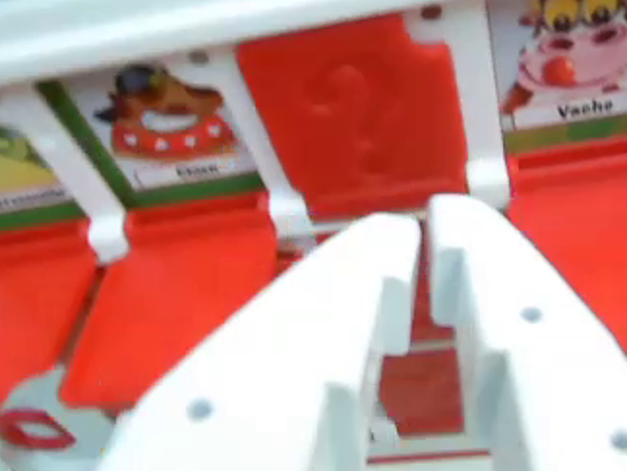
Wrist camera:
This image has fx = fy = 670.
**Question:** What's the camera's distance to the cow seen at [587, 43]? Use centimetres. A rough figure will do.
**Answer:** In camera coordinates, the cow seen at [587, 43] has a depth of 9 centimetres.

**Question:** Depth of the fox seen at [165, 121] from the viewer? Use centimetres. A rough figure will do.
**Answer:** Along the camera's viewing axis, the fox seen at [165, 121] is 10 centimetres out.

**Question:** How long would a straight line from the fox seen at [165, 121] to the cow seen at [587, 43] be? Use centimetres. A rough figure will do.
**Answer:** The actual distance between the fox seen at [165, 121] and the cow seen at [587, 43] is close to 6 centimetres.

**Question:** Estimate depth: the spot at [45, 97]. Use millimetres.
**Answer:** The camera sees the spot at [45, 97] at a depth of 95 millimetres.

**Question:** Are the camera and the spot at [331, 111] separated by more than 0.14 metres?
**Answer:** no

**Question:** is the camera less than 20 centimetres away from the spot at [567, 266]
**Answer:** yes

